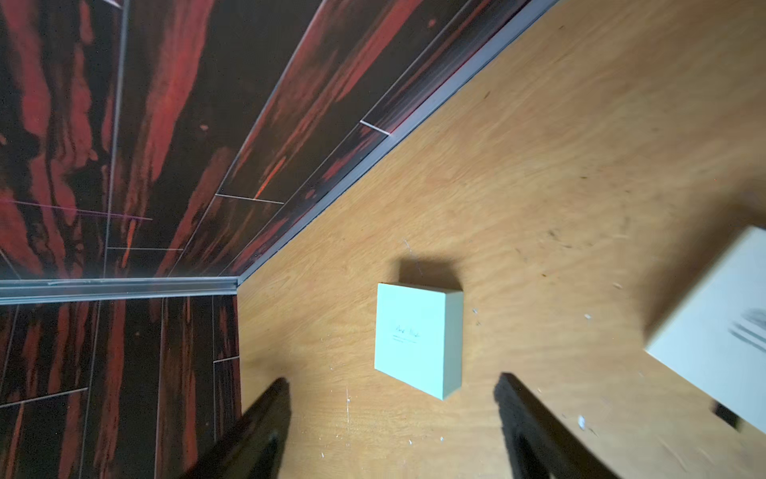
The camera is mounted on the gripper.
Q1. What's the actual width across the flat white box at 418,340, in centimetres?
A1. 9

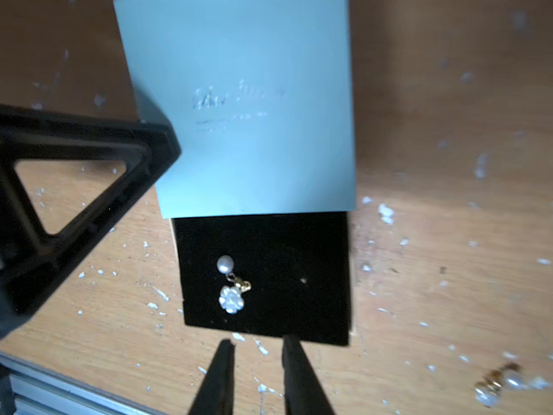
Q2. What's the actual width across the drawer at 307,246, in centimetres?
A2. 6

